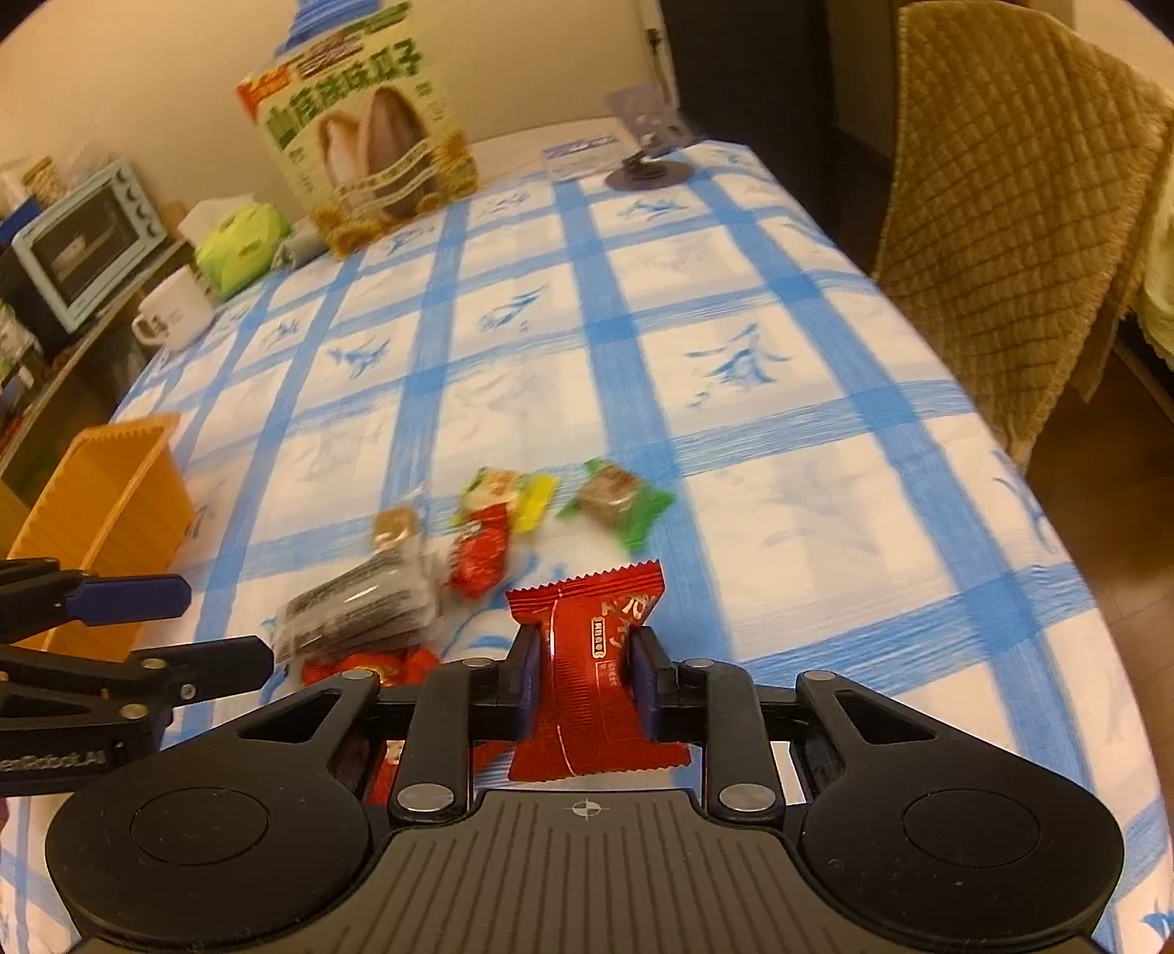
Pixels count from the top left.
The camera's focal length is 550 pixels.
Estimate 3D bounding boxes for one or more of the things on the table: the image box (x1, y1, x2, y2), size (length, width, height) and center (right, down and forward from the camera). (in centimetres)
- clear plastic package: [273, 536, 437, 663]; [7.5, 3.9, 2.5]; [-9.2, 5.9, 20.4] cm

